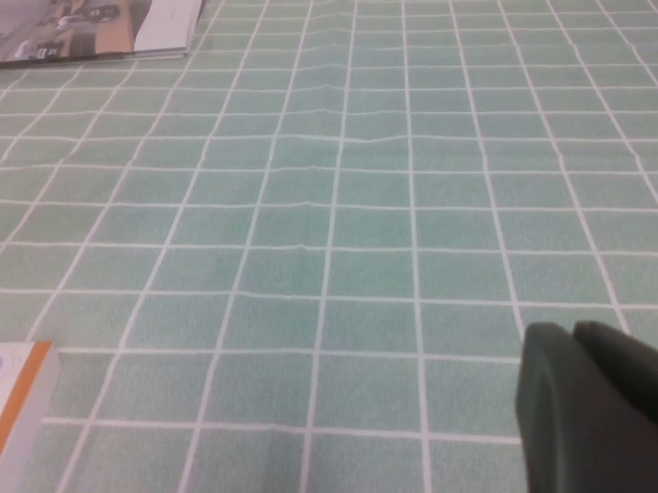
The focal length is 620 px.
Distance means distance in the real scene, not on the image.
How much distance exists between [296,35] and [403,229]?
1.026ft

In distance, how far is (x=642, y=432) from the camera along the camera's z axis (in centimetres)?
7.6

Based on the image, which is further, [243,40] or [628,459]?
[243,40]

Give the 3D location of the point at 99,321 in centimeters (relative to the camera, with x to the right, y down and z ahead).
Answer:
(-11.2, 3.5, 31.6)

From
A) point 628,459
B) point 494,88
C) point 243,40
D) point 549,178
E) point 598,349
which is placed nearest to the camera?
point 628,459

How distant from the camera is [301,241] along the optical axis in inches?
14.07

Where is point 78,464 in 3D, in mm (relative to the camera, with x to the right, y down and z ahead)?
(-98, 86, 254)

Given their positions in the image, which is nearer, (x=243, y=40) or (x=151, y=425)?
(x=151, y=425)

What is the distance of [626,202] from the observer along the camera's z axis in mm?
372

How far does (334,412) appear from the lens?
0.877 ft

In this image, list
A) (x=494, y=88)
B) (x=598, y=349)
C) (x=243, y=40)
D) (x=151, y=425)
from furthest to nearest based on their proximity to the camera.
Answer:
(x=243, y=40) > (x=494, y=88) > (x=151, y=425) > (x=598, y=349)

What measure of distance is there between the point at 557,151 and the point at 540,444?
1.156ft

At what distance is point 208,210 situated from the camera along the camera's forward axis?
0.386m

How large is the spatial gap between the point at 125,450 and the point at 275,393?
2.57 inches

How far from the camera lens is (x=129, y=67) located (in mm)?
556

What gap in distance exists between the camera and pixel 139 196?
15.77 inches

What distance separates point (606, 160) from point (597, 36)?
0.214m

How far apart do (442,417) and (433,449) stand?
0.016m

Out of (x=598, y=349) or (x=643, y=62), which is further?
(x=643, y=62)

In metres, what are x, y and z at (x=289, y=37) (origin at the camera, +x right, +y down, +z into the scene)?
(-0.030, -0.205, 0.592)

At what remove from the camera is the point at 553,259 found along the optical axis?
0.336 m

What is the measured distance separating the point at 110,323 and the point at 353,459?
0.471 feet

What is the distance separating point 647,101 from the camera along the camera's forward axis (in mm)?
467
